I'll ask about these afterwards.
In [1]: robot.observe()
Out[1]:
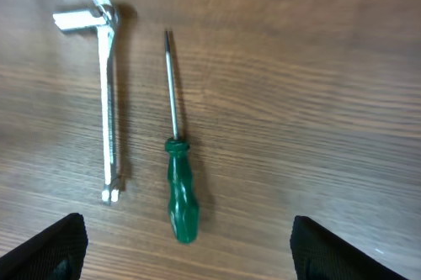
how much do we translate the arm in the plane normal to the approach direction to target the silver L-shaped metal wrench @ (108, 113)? 51 mm left, 7 mm up.
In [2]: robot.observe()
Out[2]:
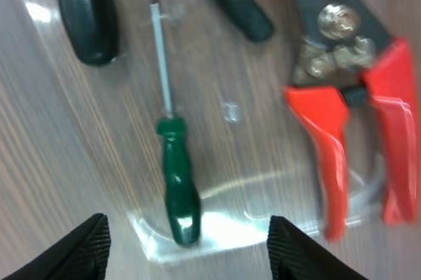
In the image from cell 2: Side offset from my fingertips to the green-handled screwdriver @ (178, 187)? 5 mm left.
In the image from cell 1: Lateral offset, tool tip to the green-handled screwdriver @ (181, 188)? 5 mm left.
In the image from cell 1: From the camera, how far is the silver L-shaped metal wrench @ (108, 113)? 174 mm.
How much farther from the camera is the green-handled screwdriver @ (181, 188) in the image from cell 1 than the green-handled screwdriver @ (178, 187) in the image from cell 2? 34 mm.
